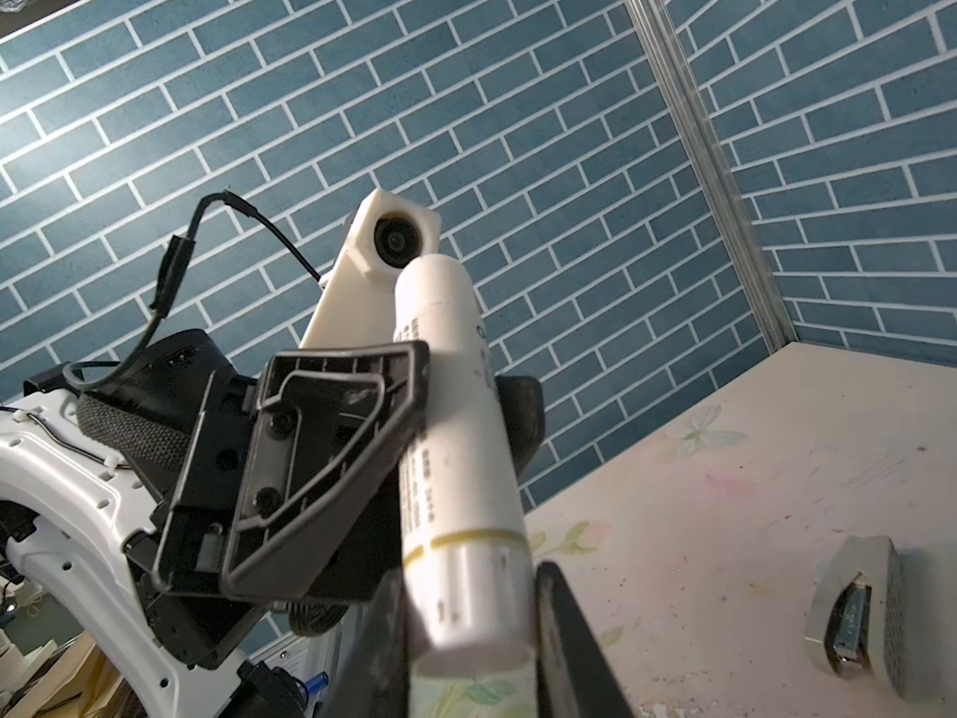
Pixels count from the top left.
After mirroring the image left-to-right, would the white glue stick at pixel [456, 428] sit to the left or right of the small silver stapler at pixel [862, 614]? right
If the image is turned a quarter turn clockwise, does the white glue stick at pixel [456, 428] end up higher or lower than the small silver stapler at pixel [862, 614]? higher
Would the small silver stapler at pixel [862, 614] need a longer hook than the white glue stick at pixel [456, 428] to pull it in to the camera? yes
Which of the white glue stick at pixel [456, 428] or the small silver stapler at pixel [862, 614] could the wrist camera touch with a shorter straight move? the white glue stick
